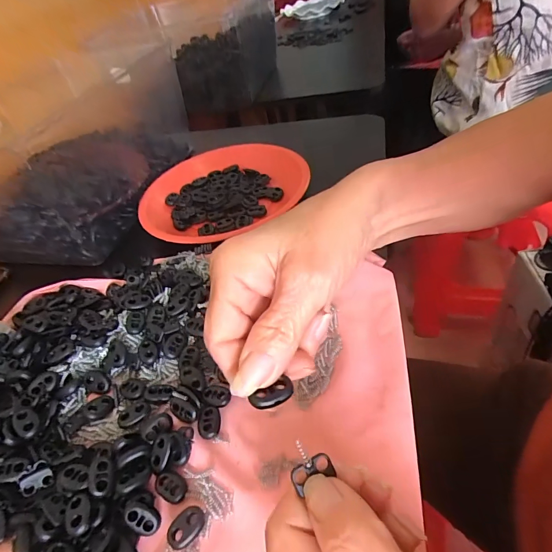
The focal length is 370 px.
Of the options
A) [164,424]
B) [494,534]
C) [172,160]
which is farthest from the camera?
[172,160]

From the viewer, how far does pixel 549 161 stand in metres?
0.257

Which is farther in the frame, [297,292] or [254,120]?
[254,120]

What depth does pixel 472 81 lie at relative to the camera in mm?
684

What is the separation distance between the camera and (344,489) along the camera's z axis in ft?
0.468

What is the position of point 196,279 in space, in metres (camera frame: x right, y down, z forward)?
(-0.071, 0.003, 0.331)

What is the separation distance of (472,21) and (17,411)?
2.753 feet

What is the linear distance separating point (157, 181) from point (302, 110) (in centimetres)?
34.6

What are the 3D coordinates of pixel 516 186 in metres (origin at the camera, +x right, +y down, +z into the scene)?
(0.168, -0.063, 0.258)

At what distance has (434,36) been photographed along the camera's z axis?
713mm

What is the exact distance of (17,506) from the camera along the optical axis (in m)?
0.216

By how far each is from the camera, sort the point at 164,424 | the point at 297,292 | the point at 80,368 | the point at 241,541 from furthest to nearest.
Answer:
the point at 80,368, the point at 164,424, the point at 241,541, the point at 297,292

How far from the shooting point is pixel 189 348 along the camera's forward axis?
0.284 meters

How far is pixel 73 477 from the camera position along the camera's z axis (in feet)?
0.724

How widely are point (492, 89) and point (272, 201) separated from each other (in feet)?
1.678

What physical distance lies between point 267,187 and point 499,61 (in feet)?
1.684

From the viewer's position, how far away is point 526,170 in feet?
0.839

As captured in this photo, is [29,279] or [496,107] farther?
[496,107]

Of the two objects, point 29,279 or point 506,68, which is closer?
point 29,279

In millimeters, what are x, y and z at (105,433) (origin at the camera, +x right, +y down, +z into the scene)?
(-117, 108, 252)

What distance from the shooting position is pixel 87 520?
0.668 ft

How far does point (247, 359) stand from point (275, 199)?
279mm

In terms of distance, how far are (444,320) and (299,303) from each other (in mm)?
1030
